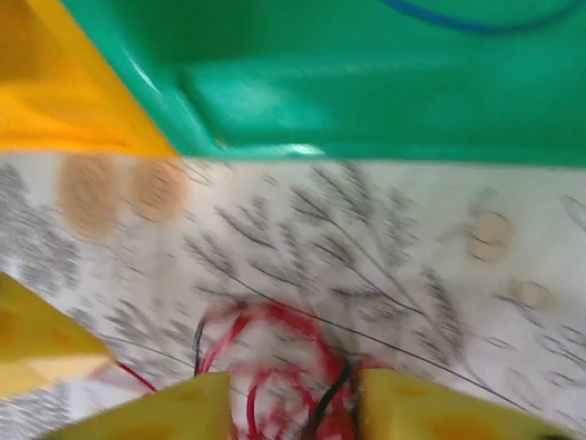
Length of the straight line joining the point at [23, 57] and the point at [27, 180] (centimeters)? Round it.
About 6 centimeters apart.

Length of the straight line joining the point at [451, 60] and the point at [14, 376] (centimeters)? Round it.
About 13 centimeters apart.

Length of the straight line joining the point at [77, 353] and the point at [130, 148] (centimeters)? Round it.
About 6 centimeters apart.

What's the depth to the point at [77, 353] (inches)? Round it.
It's about 5 inches away.

